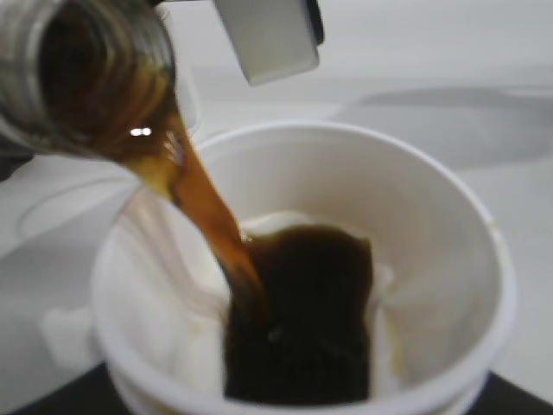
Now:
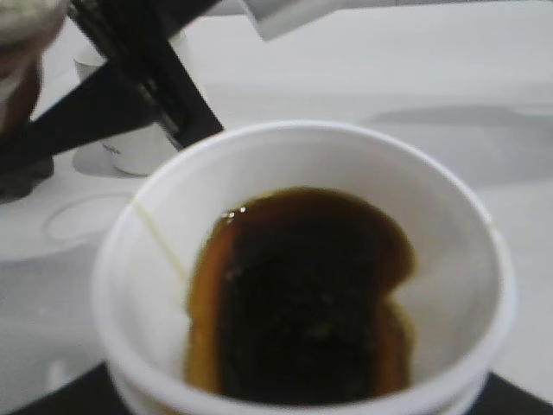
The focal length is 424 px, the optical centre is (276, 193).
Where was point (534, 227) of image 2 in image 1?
[524, 209]
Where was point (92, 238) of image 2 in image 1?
[74, 222]
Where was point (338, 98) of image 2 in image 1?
[328, 82]
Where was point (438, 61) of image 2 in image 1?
[429, 45]
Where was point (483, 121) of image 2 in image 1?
[474, 104]
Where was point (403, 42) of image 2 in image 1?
[395, 26]
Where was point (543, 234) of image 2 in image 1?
[533, 216]
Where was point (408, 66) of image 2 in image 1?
[399, 49]
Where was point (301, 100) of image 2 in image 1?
[291, 84]
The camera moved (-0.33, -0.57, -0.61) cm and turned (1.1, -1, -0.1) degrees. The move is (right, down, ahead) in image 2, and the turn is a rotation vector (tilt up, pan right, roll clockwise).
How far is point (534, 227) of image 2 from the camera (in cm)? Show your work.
In image 1: (524, 209)
Lens distortion: small
Corrected for the turn = (524, 209) rotated by (-1.1, 1, 0.1) degrees = (534, 218)
Parallax in y = 218 - 227 = -9 px, too small to triangulate
Estimated depth ≈ 24.6 cm
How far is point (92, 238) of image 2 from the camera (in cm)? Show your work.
In image 1: (74, 222)
Lens distortion: small
Corrected for the turn = (74, 222) rotated by (-1.1, 1, 0.1) degrees = (83, 230)
Parallax in x = 83 - 92 = -9 px, too small to triangulate
Estimated depth ≈ 27.9 cm
